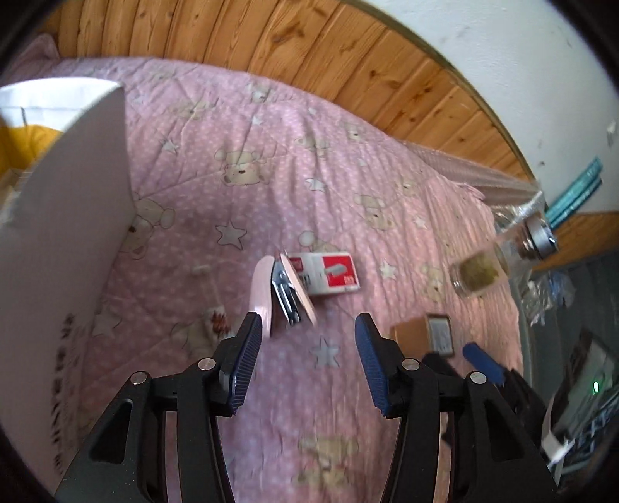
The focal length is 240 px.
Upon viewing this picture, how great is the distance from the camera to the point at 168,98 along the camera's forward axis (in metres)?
0.236

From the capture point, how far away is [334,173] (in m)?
0.300

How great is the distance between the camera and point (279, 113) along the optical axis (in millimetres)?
315

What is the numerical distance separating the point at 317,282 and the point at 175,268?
4.52 inches

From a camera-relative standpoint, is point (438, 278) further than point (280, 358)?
Yes

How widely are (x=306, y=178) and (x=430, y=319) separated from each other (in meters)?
0.204

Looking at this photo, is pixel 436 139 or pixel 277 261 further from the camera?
pixel 436 139

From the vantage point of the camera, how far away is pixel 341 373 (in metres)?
0.184

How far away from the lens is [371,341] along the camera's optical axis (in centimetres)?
9.3

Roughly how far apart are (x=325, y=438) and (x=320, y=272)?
0.143m

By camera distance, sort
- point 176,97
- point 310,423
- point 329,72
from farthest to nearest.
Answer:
point 329,72 > point 176,97 > point 310,423

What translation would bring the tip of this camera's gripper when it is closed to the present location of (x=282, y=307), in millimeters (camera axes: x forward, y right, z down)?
(36, -16, 1)

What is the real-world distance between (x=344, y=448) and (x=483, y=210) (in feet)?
2.258

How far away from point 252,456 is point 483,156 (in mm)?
731

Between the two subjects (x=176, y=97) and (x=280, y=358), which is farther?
(x=176, y=97)

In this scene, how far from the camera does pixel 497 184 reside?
507 millimetres

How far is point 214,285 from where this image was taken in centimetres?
17.2

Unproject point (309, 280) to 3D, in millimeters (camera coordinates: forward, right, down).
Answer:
(196, 2, 20)

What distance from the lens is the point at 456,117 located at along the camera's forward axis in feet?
1.269

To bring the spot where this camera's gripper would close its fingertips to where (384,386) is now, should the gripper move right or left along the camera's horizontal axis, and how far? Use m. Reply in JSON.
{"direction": "right", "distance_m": 0.027}

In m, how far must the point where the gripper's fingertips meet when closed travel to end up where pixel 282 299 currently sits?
0.041

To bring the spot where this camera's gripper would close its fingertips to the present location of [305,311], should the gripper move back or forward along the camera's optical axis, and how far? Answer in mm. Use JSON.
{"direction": "forward", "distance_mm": 31}

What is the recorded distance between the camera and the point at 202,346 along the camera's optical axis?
5.85 inches

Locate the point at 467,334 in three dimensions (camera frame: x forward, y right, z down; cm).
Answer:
(28.9, 24.4, 11.8)

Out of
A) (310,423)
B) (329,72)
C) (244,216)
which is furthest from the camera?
(329,72)

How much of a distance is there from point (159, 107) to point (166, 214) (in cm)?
18.0

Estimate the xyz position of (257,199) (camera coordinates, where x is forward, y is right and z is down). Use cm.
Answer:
(22.6, -4.8, -5.5)
